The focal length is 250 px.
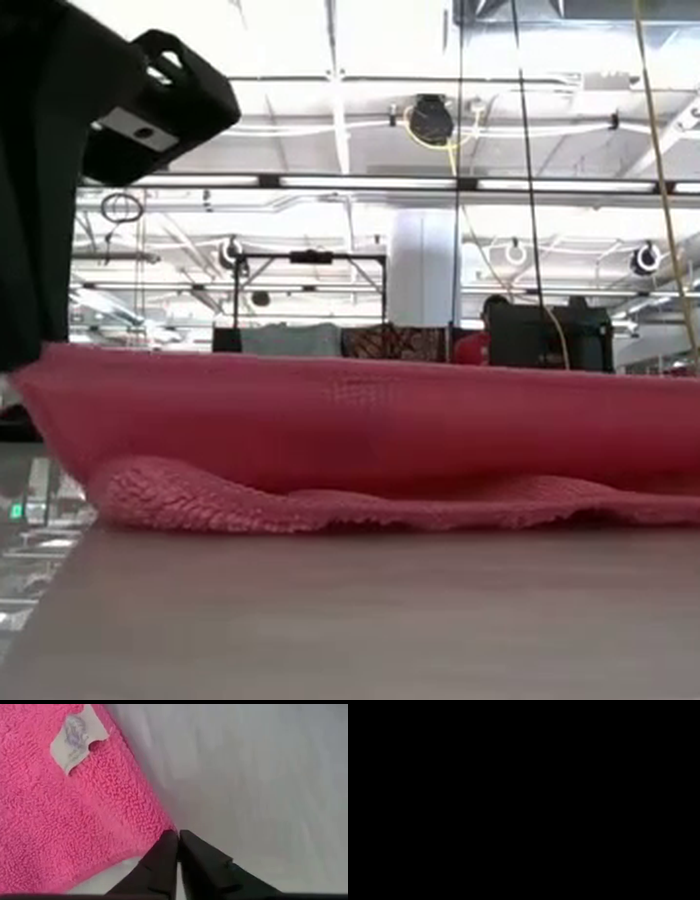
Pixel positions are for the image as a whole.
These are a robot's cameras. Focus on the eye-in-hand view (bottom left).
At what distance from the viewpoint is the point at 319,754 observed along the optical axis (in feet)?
0.452

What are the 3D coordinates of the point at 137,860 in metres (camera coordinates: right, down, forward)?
(-0.021, 0.034, 0.141)

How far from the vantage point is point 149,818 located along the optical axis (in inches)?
5.11

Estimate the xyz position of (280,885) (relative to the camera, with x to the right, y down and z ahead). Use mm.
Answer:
(58, 46, 141)

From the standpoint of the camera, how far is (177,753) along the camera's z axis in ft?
0.459

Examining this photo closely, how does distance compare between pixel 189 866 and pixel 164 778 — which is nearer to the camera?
pixel 189 866

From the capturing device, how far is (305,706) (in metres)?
0.137

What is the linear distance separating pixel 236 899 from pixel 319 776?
11.0 cm

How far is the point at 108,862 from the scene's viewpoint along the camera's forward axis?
0.137 metres

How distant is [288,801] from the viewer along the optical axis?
0.139 m

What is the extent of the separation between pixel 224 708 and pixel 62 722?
90mm

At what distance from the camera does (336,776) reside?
5.44 inches

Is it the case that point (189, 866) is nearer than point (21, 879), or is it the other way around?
point (189, 866)

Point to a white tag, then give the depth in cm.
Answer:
(77, 738), 13.3 cm

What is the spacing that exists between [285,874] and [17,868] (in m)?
0.154

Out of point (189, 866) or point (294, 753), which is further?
point (294, 753)

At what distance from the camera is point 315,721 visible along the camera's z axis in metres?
0.137

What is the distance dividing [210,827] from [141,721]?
0.071m
